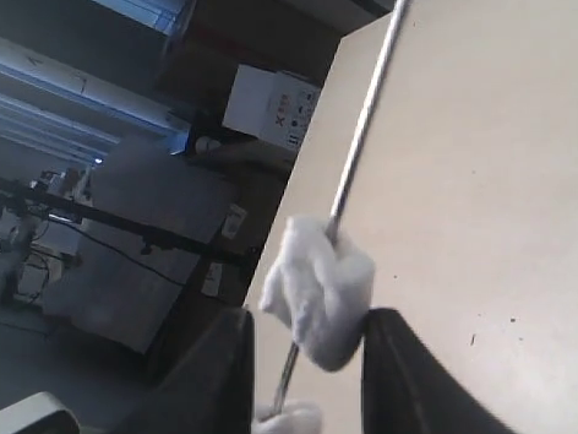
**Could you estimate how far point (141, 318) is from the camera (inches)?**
77.5 in.

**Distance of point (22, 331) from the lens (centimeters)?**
222.7 cm.

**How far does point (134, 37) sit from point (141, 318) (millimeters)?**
1198 mm.

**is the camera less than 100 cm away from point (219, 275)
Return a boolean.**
False

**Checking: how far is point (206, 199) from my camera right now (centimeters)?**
203.7 cm.

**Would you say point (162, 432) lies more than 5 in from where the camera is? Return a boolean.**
False

